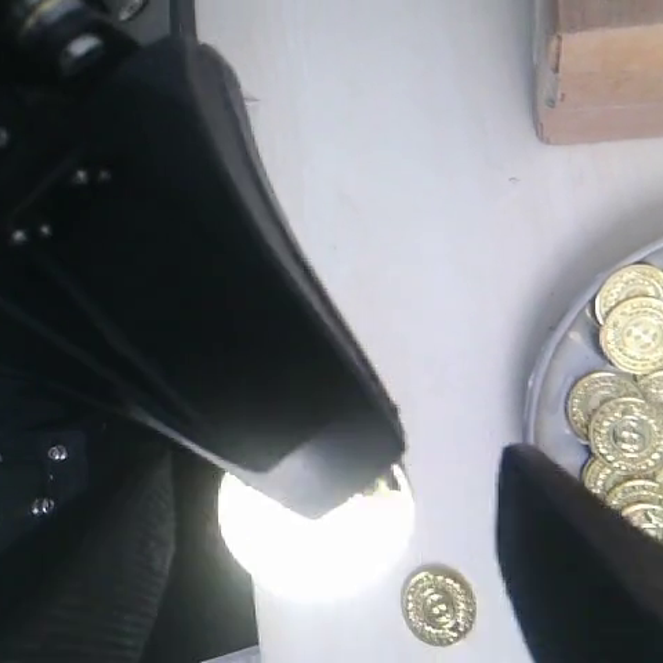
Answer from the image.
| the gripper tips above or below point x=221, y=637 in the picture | Above |
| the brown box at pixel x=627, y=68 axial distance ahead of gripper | 169 mm |
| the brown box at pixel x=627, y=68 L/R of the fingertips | Right |
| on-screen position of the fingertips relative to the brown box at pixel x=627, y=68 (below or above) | Below |
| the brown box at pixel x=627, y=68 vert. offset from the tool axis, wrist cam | 67 mm up |
